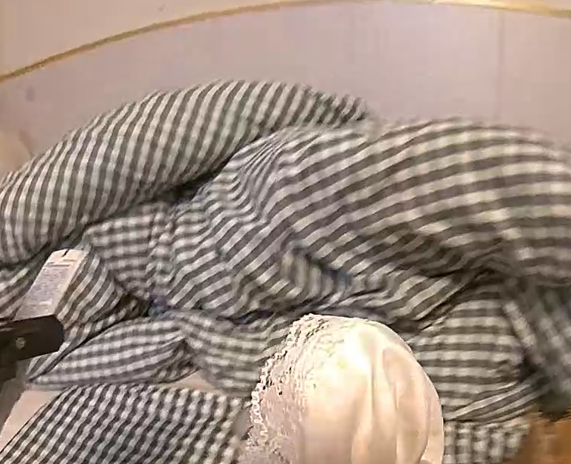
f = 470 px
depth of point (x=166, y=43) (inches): 57.3
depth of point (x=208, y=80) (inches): 57.9
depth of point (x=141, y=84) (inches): 59.8
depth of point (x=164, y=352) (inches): 24.5
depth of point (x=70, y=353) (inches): 25.6
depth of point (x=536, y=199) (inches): 14.9
